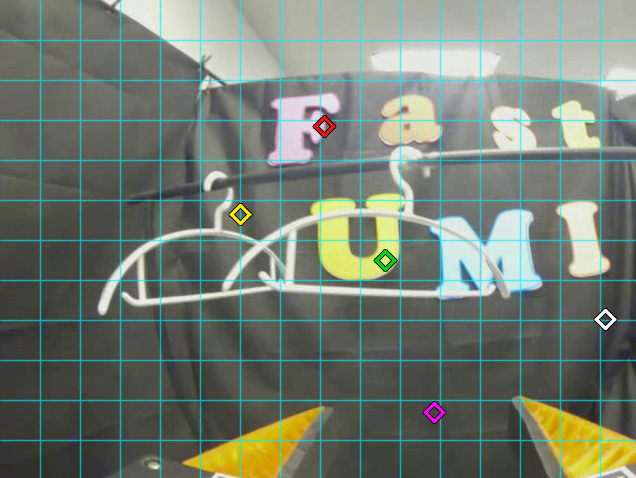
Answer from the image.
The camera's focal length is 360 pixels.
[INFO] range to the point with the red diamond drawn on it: 127.3 centimetres
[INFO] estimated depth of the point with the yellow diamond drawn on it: 128.6 centimetres
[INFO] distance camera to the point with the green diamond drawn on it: 108.3 centimetres
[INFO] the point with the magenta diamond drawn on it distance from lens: 94.4 centimetres
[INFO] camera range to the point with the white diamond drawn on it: 82.1 centimetres
